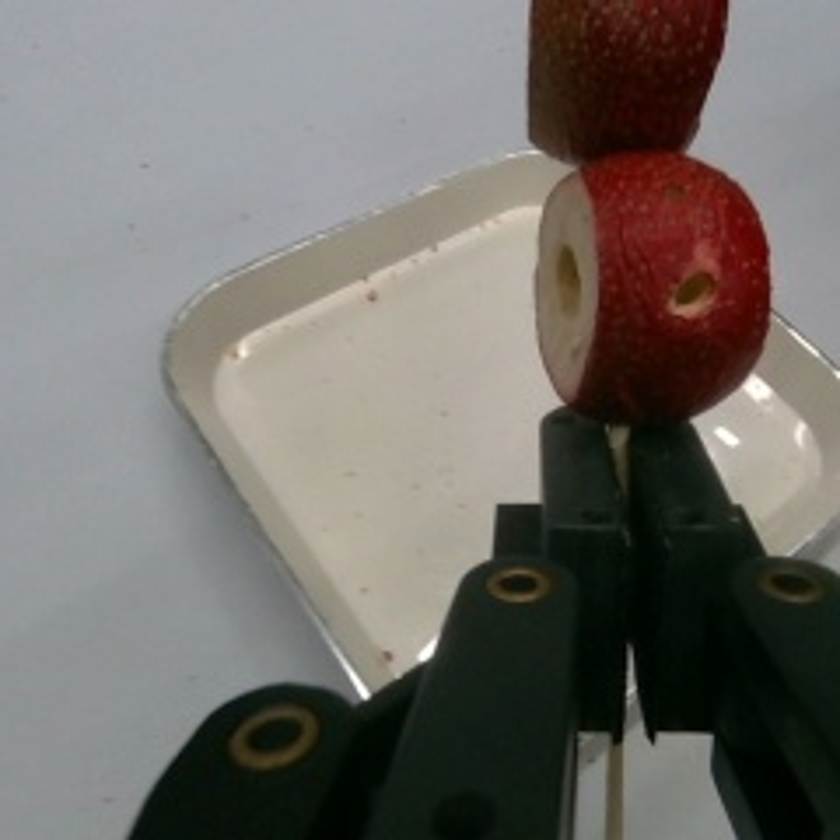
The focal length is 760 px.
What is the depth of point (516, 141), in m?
0.278
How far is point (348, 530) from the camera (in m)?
0.188
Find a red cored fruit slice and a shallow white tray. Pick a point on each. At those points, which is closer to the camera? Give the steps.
Red cored fruit slice: pixel (652, 246), depth ≈ 8.3 cm
Shallow white tray: pixel (365, 393), depth ≈ 21.0 cm
Compare the depths: 8.3 < 21.0
Closer to the camera: red cored fruit slice
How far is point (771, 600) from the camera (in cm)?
6.8
